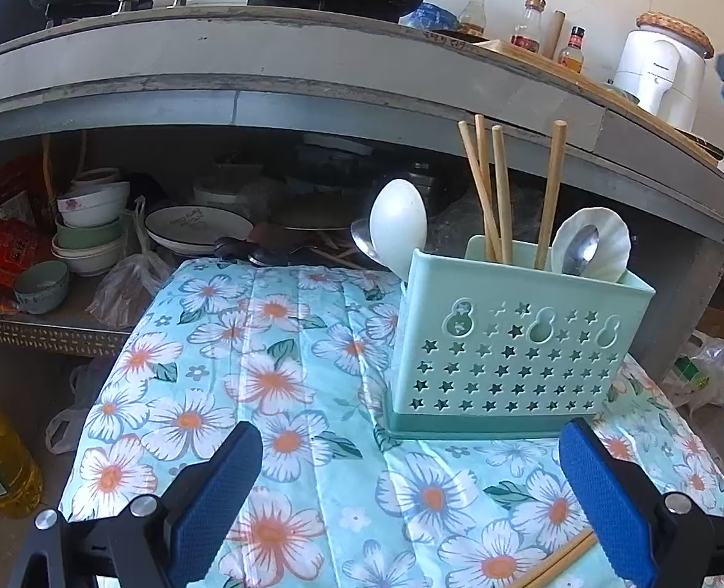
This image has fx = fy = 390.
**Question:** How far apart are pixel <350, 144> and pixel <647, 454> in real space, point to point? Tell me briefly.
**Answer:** Roughly 27.4 inches.

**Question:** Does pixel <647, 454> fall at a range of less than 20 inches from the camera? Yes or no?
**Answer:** yes

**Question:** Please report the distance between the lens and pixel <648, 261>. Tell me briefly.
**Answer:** Looks like 25.4 inches.

